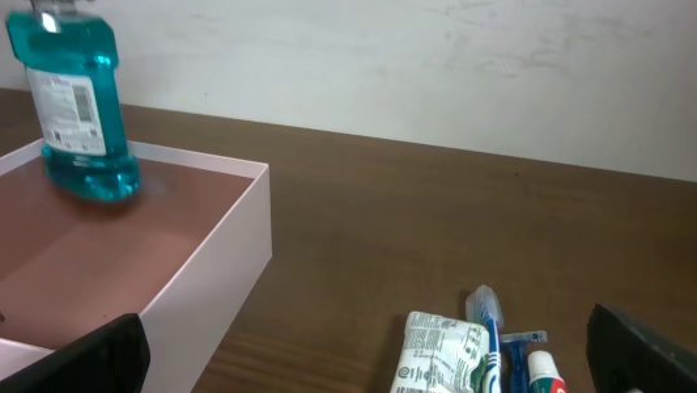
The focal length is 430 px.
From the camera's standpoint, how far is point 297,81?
0.609 m

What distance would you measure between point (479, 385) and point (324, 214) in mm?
235

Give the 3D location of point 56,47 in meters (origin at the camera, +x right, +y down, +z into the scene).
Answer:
(-0.182, -0.093, 0.260)

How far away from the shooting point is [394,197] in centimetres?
48.9

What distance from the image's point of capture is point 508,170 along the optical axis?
1.862ft

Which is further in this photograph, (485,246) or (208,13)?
(208,13)

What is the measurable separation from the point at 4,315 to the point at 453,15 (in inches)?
21.31

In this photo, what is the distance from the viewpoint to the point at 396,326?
1.060 ft

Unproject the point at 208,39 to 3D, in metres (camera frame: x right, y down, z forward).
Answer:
(-0.202, -0.225, 0.602)

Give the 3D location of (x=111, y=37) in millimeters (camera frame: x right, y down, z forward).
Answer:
(-159, -107, 279)

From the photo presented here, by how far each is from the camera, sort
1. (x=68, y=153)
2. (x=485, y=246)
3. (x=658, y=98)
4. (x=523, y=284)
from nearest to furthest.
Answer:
(x=68, y=153) → (x=523, y=284) → (x=485, y=246) → (x=658, y=98)

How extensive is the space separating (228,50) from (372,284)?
0.422m

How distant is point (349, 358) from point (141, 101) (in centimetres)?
56.4

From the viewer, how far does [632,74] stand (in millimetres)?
524

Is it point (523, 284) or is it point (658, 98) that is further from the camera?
point (658, 98)

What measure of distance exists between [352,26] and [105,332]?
1.780 feet

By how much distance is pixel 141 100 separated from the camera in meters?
0.669

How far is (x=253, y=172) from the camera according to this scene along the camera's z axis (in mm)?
337

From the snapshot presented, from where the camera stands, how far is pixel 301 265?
376 millimetres

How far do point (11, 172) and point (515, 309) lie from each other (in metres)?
0.411

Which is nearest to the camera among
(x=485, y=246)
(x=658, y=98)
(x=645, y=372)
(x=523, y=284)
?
(x=645, y=372)

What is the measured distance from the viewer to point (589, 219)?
0.476 metres

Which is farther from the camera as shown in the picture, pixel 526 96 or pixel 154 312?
pixel 526 96
